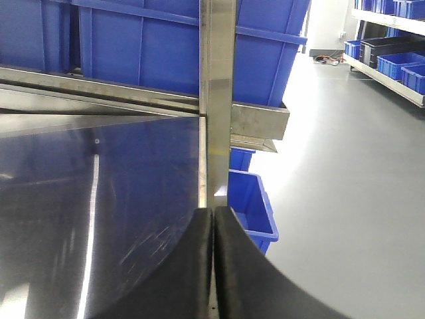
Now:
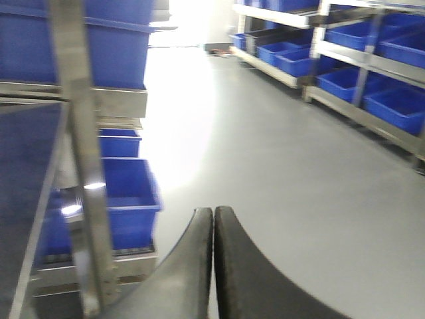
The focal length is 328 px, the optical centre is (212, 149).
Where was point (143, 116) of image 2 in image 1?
[279, 138]
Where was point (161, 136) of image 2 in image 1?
hidden
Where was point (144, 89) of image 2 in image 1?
[284, 107]
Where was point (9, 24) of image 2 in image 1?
[157, 30]
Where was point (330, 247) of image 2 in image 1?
out of view
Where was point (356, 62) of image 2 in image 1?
out of view
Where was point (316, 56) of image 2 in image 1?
out of view
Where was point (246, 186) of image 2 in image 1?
[357, 217]
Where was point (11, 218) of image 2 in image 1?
hidden
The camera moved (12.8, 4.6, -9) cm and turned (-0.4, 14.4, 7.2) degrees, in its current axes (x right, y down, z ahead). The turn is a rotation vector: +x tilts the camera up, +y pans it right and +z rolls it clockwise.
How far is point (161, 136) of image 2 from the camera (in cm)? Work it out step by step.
In image 1: hidden, so can't triangulate
Depth by eye ≈ 240.6 cm
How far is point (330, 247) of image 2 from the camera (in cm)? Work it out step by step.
In image 1: out of view, so can't triangulate
Depth by eye ≈ 142.7 cm
